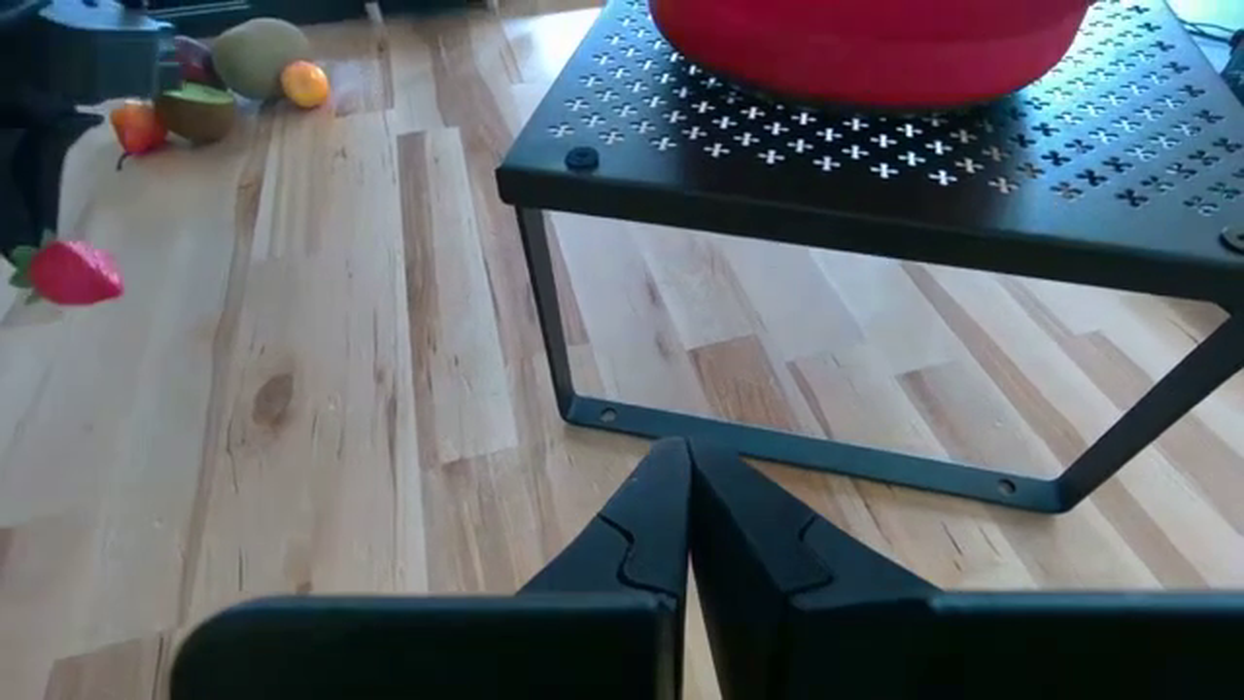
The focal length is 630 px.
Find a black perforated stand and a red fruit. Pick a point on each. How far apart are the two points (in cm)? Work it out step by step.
Black perforated stand: pixel (1070, 183), depth ≈ 17.1 cm
Red fruit: pixel (70, 273), depth ≈ 29.7 cm
Offset in the image plane ≈ 38.9 cm
Depth offset = 29.7 − 17.1 = 12.6 cm
Straight-line distance = √(offset in the image plane² + depth offset²) = √(38.9² + 12.6²) = 40.9 cm
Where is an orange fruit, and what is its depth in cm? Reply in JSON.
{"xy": [304, 78], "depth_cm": 45.8}
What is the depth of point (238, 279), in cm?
35.2
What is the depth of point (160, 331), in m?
0.326
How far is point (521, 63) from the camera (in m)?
0.514
